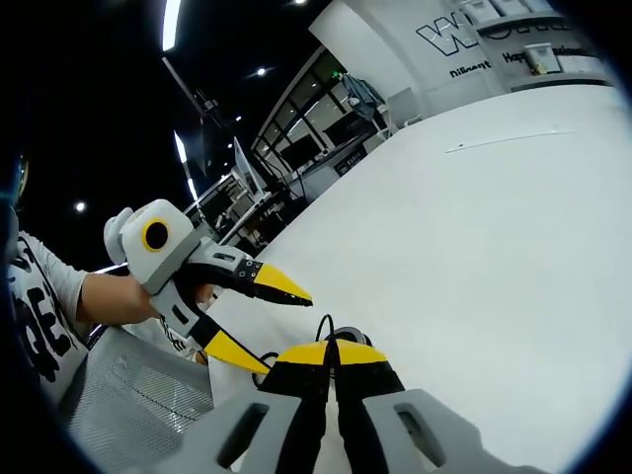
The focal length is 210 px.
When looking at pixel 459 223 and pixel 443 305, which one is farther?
pixel 459 223

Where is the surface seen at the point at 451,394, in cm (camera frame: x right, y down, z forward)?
(7.1, 8.5, 7.8)

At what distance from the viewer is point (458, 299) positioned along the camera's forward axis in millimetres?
126

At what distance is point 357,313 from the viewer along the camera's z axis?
0.18 m

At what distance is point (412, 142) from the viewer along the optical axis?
0.58 metres

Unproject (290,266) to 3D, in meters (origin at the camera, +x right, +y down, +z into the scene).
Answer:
(-0.064, 0.042, 0.378)

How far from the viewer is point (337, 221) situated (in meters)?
0.41

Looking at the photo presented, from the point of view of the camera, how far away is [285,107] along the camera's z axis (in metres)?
3.71

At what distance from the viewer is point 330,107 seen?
3.19 metres

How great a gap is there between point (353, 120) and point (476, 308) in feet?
10.53

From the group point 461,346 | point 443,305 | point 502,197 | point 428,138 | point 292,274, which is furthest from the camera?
point 428,138

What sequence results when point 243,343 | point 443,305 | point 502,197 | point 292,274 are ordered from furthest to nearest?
point 292,274 → point 243,343 → point 502,197 → point 443,305

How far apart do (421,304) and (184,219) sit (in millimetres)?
217

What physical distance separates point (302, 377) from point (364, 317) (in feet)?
0.38

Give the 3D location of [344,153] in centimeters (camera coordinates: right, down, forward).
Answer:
(19.2, -94.3, 206.4)

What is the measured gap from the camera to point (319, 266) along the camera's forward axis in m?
0.31

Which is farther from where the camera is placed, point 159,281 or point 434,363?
point 159,281

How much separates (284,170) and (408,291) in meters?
4.35

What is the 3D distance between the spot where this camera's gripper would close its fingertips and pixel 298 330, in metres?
0.10

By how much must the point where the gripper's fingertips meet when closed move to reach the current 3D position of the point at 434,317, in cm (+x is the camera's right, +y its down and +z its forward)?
(7.5, -0.8, 0.4)

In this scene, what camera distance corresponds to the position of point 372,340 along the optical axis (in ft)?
0.49

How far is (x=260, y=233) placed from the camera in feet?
11.45

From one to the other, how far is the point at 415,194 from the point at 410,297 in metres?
0.19

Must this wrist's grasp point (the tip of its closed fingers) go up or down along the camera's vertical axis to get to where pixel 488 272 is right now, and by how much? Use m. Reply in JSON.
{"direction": "up", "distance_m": 0.040}

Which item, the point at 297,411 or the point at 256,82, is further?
the point at 256,82

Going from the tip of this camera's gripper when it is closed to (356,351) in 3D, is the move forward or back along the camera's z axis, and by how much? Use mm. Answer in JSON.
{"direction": "back", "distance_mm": 36}

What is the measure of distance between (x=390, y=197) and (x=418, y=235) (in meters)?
0.14
